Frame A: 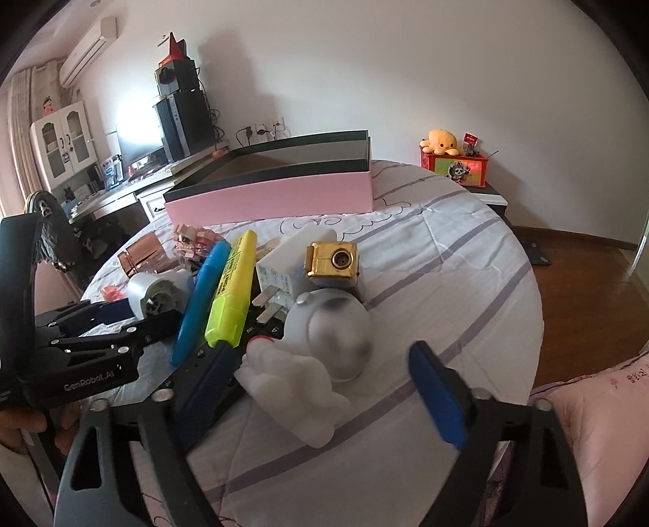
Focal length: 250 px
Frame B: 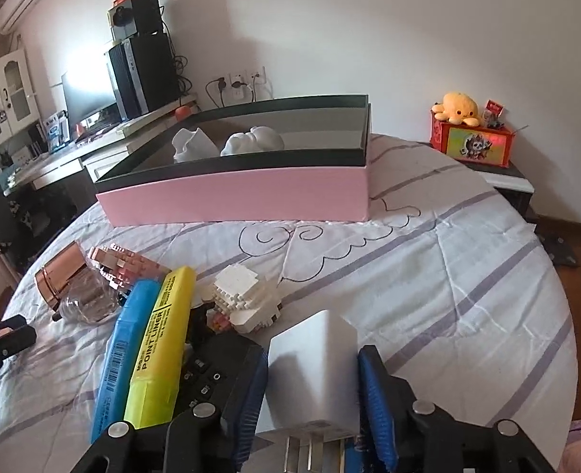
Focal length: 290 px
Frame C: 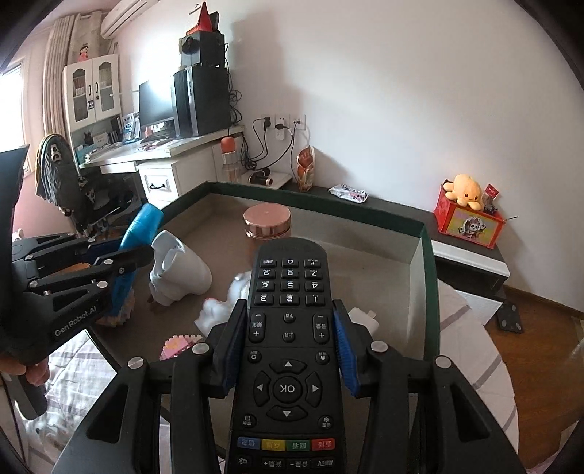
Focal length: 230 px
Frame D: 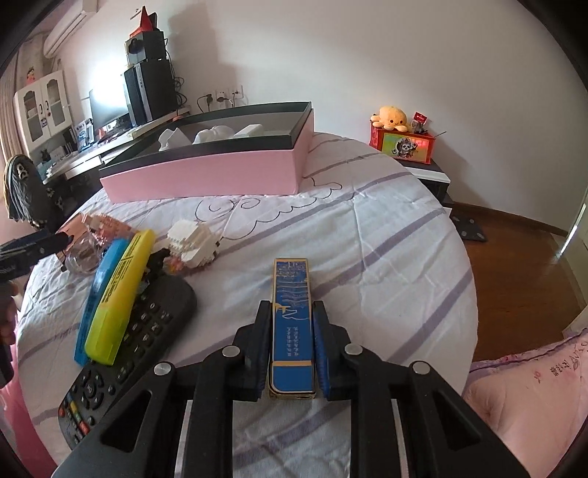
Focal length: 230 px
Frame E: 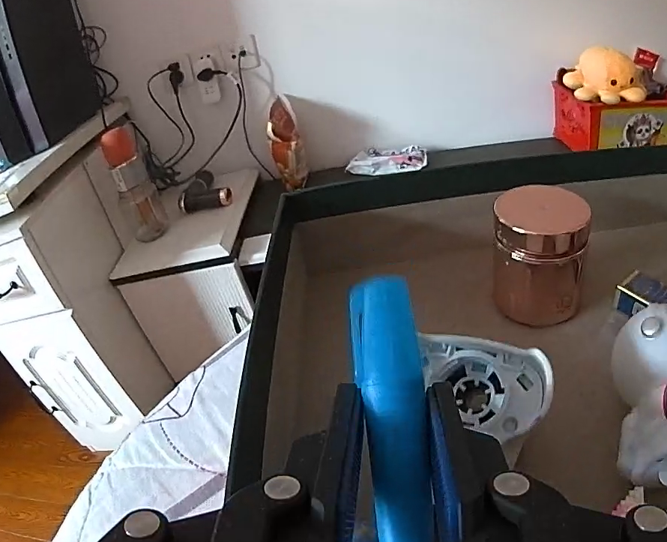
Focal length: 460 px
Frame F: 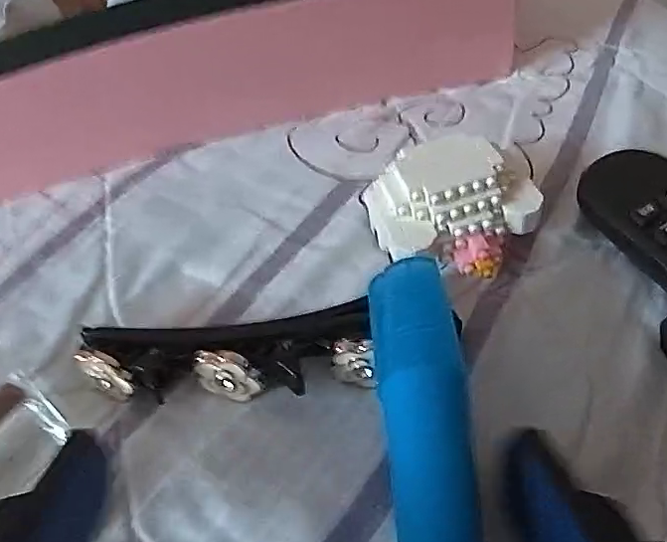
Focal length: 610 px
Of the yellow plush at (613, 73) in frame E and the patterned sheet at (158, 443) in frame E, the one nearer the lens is the patterned sheet.
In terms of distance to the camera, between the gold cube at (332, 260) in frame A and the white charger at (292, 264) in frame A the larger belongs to the white charger.
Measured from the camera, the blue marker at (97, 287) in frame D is 0.115 metres away.
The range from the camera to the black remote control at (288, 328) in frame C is 0.098 metres.
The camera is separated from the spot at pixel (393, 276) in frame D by 0.131 metres.
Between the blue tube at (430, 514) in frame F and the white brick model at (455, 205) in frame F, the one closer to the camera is the blue tube.
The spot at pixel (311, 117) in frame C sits 0.979 metres from the camera.
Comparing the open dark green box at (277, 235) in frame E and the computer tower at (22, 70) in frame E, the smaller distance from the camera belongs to the open dark green box.
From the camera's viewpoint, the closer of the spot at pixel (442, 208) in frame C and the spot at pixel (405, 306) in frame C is the spot at pixel (405, 306) in frame C.
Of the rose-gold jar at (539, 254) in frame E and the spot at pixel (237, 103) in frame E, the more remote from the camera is the spot at pixel (237, 103) in frame E.
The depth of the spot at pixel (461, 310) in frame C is 0.170 metres.
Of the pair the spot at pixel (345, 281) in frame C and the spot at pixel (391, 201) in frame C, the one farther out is the spot at pixel (391, 201) in frame C.
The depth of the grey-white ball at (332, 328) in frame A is 0.101 metres.
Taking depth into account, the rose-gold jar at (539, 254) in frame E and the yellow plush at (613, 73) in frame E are 0.934 metres apart.
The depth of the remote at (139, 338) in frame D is 0.100 metres.
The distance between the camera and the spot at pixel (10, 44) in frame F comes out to 0.168 metres.
